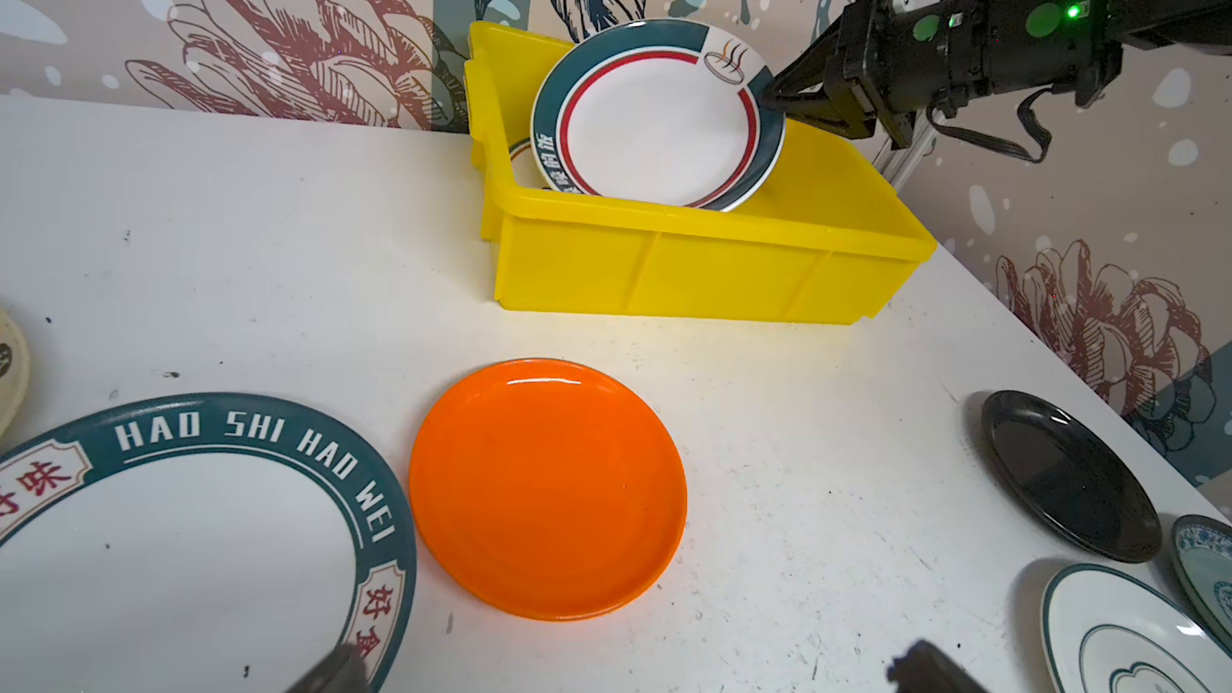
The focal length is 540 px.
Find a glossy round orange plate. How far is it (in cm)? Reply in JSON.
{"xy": [548, 486], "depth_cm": 30.2}
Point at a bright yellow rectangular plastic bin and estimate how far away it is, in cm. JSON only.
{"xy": [687, 269], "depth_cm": 39.9}
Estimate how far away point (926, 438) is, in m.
0.44
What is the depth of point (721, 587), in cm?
30.1
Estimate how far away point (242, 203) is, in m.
0.38
